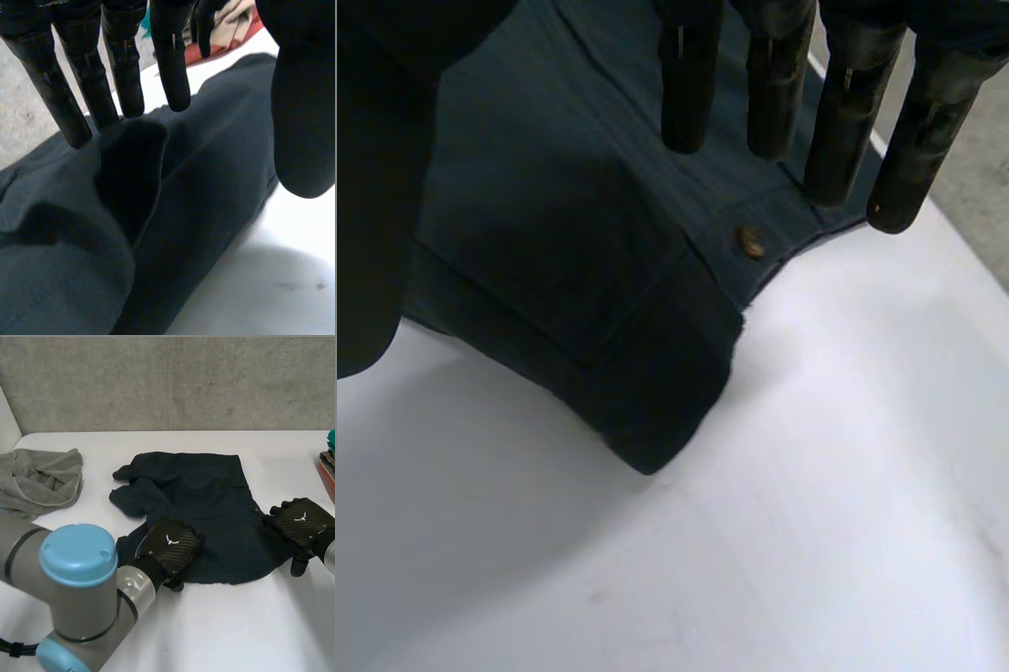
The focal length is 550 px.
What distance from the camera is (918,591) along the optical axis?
9.06 inches

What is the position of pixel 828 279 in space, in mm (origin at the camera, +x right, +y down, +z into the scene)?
(96, -35, 339)

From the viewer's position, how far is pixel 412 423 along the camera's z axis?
148mm

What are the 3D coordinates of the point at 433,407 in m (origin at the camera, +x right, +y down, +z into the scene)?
(-0.067, 0.020, 0.154)

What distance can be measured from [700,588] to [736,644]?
1.9 cm

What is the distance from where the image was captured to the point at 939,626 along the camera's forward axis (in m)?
0.226

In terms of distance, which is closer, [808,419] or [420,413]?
[420,413]

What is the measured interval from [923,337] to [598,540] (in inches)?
11.60

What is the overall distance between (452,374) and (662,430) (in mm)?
71

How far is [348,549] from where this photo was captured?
0.125 m

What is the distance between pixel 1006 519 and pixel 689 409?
0.722 feet

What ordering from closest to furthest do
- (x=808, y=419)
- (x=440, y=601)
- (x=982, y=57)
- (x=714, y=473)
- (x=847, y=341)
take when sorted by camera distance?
1. (x=982, y=57)
2. (x=440, y=601)
3. (x=714, y=473)
4. (x=808, y=419)
5. (x=847, y=341)

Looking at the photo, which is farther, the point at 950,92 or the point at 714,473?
the point at 714,473

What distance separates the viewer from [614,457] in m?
0.180

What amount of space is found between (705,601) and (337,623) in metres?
0.100

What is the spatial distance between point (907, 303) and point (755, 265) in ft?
0.557

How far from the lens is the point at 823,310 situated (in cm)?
31.5

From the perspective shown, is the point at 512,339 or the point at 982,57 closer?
the point at 982,57

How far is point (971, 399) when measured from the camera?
0.367 metres

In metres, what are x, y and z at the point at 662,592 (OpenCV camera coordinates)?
(-0.003, 0.076, 0.163)

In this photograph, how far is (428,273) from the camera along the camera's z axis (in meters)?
0.165

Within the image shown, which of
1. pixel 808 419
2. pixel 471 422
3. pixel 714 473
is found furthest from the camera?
pixel 808 419

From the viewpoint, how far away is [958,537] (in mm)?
268
